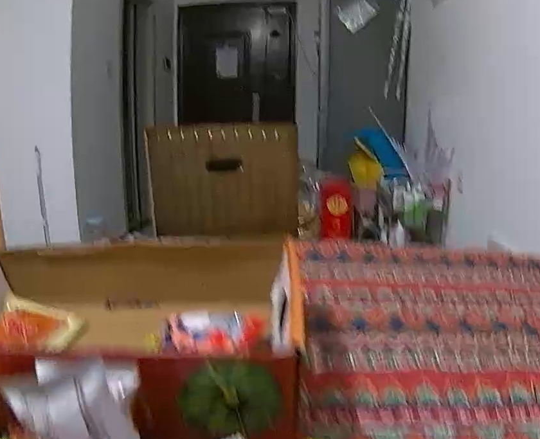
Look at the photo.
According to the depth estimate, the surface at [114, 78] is 323 centimetres from the camera.
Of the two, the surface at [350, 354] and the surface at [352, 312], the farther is the surface at [352, 312].
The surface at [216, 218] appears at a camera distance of 119 centimetres.
